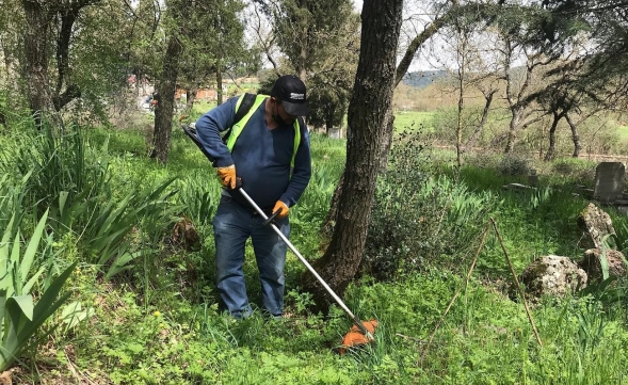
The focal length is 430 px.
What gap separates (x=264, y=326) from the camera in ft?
9.76

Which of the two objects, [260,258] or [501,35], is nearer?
[260,258]

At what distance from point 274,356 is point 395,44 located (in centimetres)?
213

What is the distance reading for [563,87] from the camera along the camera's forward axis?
9.03 meters

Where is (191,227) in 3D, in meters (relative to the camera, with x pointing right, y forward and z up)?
(-1.06, 3.79, -0.30)

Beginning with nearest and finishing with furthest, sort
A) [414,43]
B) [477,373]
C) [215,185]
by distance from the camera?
1. [477,373]
2. [215,185]
3. [414,43]

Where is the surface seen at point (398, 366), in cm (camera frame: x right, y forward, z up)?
(43, 219, -88)

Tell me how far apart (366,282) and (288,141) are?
61.9 inches

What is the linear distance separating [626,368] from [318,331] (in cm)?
179

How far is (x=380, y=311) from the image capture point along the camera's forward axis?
329cm

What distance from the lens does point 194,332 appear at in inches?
101

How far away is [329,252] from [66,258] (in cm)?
182

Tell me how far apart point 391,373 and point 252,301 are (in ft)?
5.33

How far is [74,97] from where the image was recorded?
25.2 feet

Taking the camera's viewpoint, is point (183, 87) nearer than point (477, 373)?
No

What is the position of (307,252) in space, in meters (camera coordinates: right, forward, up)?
(-0.06, 4.33, -0.59)

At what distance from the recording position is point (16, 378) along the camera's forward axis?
1821 mm

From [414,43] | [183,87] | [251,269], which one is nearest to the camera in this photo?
[251,269]

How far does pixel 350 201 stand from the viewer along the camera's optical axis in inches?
128

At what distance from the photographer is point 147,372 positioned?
2048 millimetres

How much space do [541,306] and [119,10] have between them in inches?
305

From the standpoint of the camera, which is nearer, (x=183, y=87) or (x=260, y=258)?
(x=260, y=258)

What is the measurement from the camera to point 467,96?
25625mm
